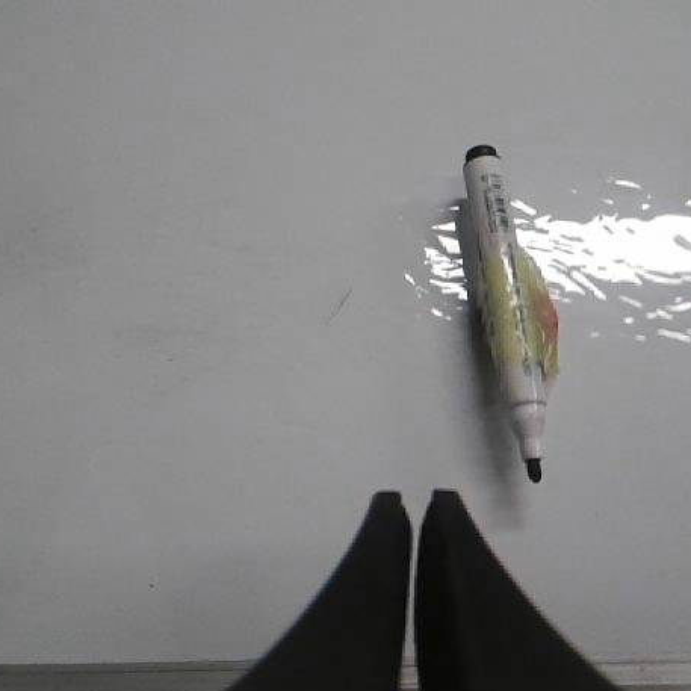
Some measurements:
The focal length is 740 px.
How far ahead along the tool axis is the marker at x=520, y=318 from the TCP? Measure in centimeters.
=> The marker at x=520, y=318: 14.8 cm.
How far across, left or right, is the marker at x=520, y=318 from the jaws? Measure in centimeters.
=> 3.9 cm right, roughly.
